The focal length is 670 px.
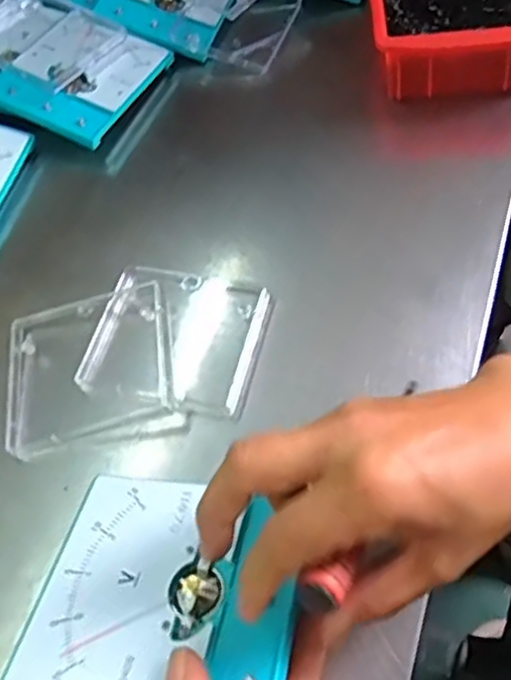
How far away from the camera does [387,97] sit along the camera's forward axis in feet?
1.607

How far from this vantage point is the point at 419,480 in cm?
24.6

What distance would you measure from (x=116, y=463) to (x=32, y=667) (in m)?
0.114

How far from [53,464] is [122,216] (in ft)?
0.571

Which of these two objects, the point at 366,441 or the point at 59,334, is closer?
the point at 366,441

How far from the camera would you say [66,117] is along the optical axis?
502 millimetres

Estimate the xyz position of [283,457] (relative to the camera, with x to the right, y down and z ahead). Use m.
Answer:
(0.012, 0.043, 0.261)

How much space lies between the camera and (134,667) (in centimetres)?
29.5

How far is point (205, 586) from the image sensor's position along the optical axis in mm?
309

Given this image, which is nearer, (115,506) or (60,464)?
(115,506)

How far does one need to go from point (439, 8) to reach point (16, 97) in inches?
13.04

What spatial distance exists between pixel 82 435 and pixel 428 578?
0.226 meters

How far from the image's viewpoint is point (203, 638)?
0.296 meters

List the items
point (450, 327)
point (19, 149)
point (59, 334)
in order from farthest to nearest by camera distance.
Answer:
1. point (19, 149)
2. point (59, 334)
3. point (450, 327)

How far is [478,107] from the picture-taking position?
18.82 inches

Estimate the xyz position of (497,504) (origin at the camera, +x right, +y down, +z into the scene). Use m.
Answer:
(0.091, 0.060, 0.255)

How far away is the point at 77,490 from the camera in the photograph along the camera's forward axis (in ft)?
1.310

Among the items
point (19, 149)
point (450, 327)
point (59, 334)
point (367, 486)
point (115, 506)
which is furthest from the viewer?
point (19, 149)

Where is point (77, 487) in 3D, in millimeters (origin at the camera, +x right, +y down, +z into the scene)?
(-95, 78, 400)

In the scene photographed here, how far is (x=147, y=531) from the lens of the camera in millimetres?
333

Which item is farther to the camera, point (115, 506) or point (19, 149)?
point (19, 149)
